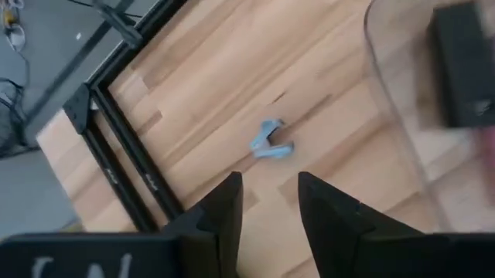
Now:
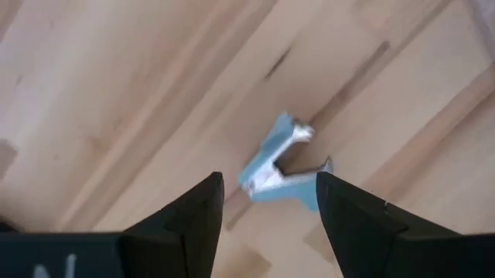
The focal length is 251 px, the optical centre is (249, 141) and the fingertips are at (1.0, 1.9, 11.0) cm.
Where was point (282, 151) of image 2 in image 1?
[271, 132]
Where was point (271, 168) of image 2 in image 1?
[265, 141]
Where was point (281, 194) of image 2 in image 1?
[270, 156]
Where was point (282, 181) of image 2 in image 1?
[270, 148]
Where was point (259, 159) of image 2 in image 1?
[261, 135]
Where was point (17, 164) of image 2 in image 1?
[160, 121]
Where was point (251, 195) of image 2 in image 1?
[254, 153]
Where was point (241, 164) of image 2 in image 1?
[253, 138]
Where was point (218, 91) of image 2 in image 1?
[250, 106]
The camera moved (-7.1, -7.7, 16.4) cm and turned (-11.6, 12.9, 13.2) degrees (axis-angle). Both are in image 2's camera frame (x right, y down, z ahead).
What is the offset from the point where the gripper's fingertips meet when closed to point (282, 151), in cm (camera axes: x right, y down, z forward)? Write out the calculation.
In image 1: (271, 132)
Lens distortion: small
With the camera's turn undone = (271, 132) rotated by (11.6, -12.9, -13.2) degrees = (206, 82)
Parallax in x = 206 - 282 = -76 px
Pixels from centre = 206 - 249 = -43 px
Depth = (focal length * move right - pixels from centre * move ahead) / parallax = (251 * (-7.1) - (-43) * 16.4) / (-76) = (-1782.1 - (-705.2)) / (-76) = -1076.9 / (-76) = 14.2 cm
Right of the camera = (x - centre x) * depth / focal length = (282 - 249) * 14.2 / 251 = 1.9 cm
Down from the camera = (y - centre y) * depth / focal length = (151 - 141) * 14.2 / 251 = 0.6 cm
Offset = (right, down, depth) - fingertips = (1.9, 0.6, 14.2) - (1.0, 1.9, 11.0) = (0.9, -1.3, 3.2) cm
Is that point where the fingertips would close? no
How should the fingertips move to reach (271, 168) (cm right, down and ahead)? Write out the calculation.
In image 1: (265, 141)
Lens distortion: small
With the camera's turn undone = (265, 141) rotated by (11.6, -12.9, -13.2) degrees = (202, 92)
Parallax in y = 92 - 168 = -76 px
Pixels from centre = 92 - 141 = -49 px
Depth = (focal length * move down - pixels from centre * move ahead) / parallax = (251 * (-7.7) - (-49) * 16.4) / (-76) = (-1932.7 - (-803.6)) / (-76) = -1129.1 / (-76) = 14.9 cm
Right of the camera = (x - centre x) * depth / focal length = (271 - 249) * 14.9 / 251 = 1.3 cm
Down from the camera = (y - centre y) * depth / focal length = (168 - 141) * 14.9 / 251 = 1.6 cm
Offset = (right, down, depth) - fingertips = (1.3, 1.6, 14.9) - (1.0, 1.9, 11.0) = (0.3, -0.3, 3.9) cm
Is that point where the fingertips would close? no
